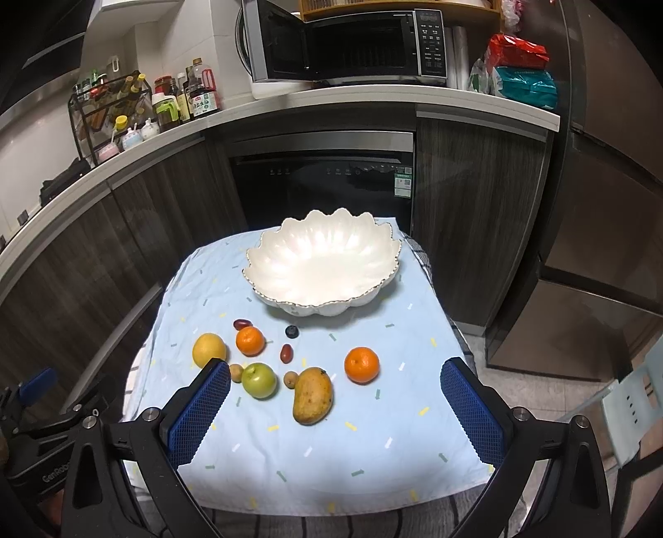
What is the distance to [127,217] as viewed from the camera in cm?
48.4

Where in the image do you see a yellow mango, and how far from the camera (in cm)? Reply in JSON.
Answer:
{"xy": [313, 396], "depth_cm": 28.8}

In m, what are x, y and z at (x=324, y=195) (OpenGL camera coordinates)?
(-0.032, 0.259, -0.706)

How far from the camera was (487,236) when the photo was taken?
58.7 centimetres

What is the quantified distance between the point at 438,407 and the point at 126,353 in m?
0.780

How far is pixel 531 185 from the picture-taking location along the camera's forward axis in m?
0.442

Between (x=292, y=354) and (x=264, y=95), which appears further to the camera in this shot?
(x=264, y=95)

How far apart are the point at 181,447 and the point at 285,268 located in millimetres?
464

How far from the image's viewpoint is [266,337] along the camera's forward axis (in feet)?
1.316

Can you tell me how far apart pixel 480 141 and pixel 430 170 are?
14.7cm

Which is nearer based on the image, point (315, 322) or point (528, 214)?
point (315, 322)

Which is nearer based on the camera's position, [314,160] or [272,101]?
[272,101]

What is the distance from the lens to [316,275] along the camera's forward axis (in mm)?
494

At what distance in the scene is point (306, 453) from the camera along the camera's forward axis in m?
0.257

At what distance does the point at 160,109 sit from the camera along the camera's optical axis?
60.7 centimetres

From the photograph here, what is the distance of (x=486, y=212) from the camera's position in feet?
1.795

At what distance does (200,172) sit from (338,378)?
746mm

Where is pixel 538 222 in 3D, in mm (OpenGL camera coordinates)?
(518, 160, -481)
